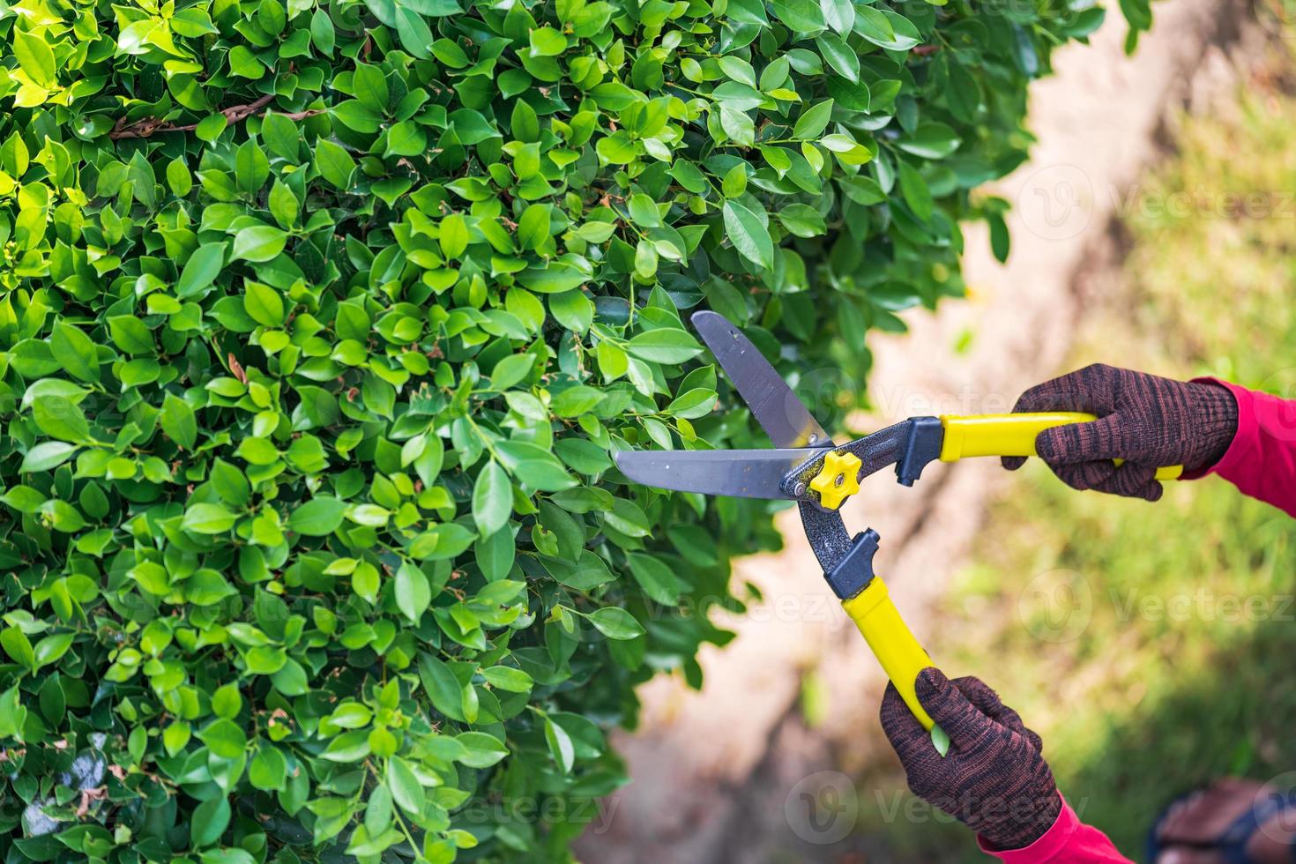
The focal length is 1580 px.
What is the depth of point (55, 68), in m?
0.969
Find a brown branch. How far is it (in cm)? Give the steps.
Location: (188, 127)
Edges: (108, 135), (323, 112)
Apparent size = √((323 - 108)² + (135 - 112)²) = 216 px
Physical size ≈ 13.5 cm
Depth = focal length · physical size / apparent size = 1580 · 13.5 / 216 = 98.8 cm
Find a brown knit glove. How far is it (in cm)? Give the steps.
Location: (1130, 428)
Edges: (1003, 458), (1237, 425)
Apparent size = √((1237 - 1003)² + (458 - 425)²) = 236 px
Physical size ≈ 17.0 cm
Depth = focal length · physical size / apparent size = 1580 · 17.0 / 236 = 113.8 cm
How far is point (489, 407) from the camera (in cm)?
93.3
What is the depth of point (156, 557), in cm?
91.0
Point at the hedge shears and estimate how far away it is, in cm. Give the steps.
Location: (833, 482)
Edges: (623, 451), (1172, 478)
Apparent size = √((1172 - 623)² + (478 - 451)²) = 550 px
Physical size ≈ 36.6 cm
Depth = focal length · physical size / apparent size = 1580 · 36.6 / 550 = 105.1 cm
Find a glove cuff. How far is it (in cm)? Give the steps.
Location: (1210, 424)
Edges: (1202, 469), (1217, 383)
Apparent size = √((1217 - 1202)² + (469 - 383)²) = 87 px
Physical size ≈ 6.4 cm
Depth = focal length · physical size / apparent size = 1580 · 6.4 / 87 = 116.2 cm
